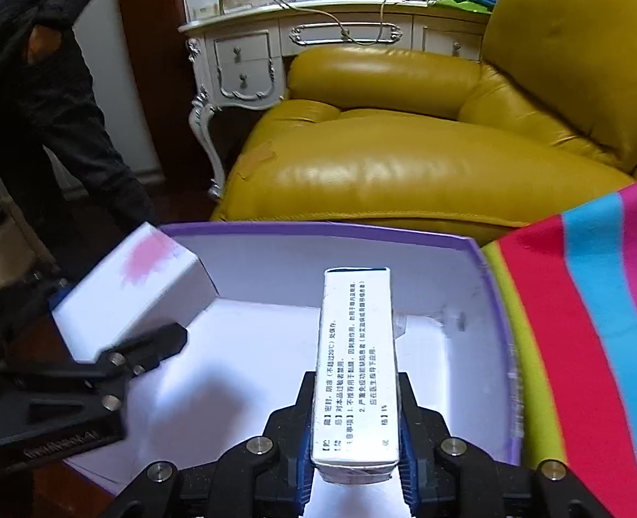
**In terms of distance from the camera, does the spot at pixel (266, 16) exceed the spot at pixel (370, 123)?**
yes

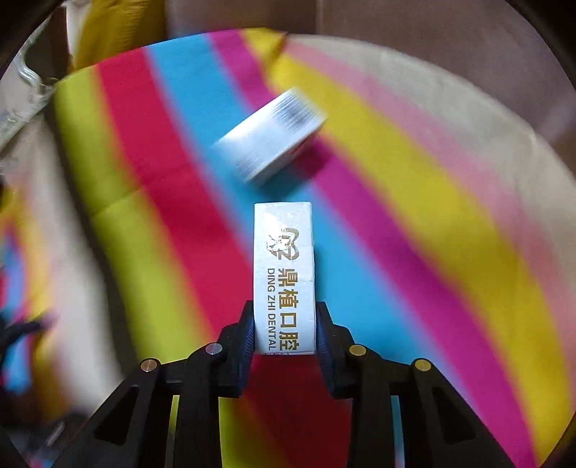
**In terms of distance from the camera, does the spot at pixel (320, 334) exceed the spot at pixel (176, 82)?**
no

